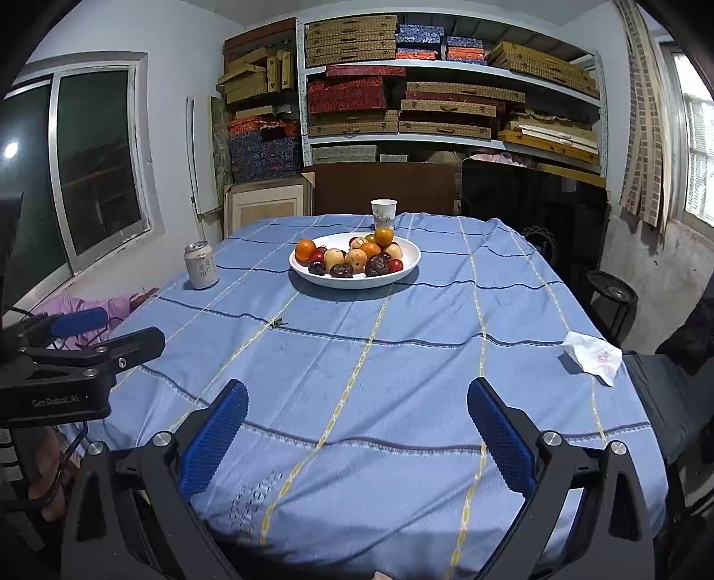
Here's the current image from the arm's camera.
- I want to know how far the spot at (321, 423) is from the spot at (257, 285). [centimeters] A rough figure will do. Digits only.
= 34
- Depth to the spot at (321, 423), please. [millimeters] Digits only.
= 251
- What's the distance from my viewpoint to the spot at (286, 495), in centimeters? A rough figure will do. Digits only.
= 18
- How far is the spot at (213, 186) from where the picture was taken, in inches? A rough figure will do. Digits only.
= 61
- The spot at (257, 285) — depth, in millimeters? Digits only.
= 507
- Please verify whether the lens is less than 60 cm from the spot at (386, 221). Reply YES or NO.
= NO
